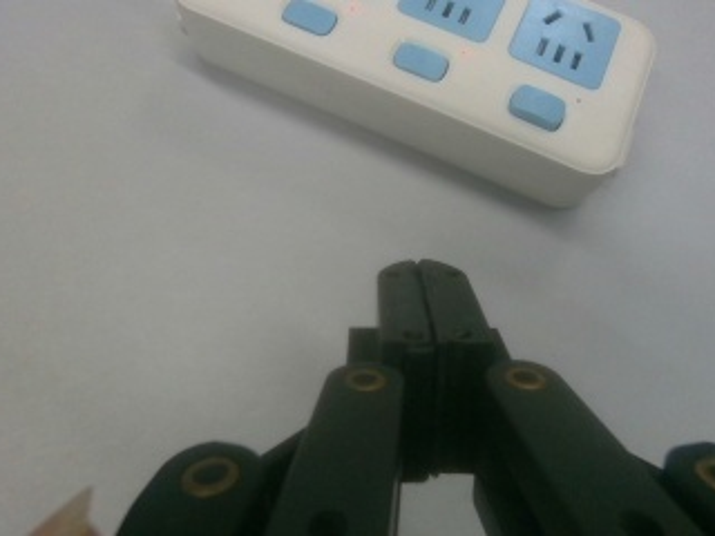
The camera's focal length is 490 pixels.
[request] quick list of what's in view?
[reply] White power strip with blue sockets and switches, black gripper, pale surface, small tan pointed thing at the bottom left edge.
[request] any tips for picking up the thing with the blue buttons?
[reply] Grip it by its plain white sides and keep the jaws away from the socket openings and switches.
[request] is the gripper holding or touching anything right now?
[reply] No, the jaws are closed and empty.
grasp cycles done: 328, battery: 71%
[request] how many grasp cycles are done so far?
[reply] 328 grasp cycles are done.
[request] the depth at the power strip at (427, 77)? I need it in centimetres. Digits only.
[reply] 16.1
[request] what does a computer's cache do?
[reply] It keeps frequently used data close at hand so it can be accessed faster.
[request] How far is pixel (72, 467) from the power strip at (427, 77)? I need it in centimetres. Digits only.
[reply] 16.7
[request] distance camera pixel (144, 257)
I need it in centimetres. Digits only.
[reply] 17.0
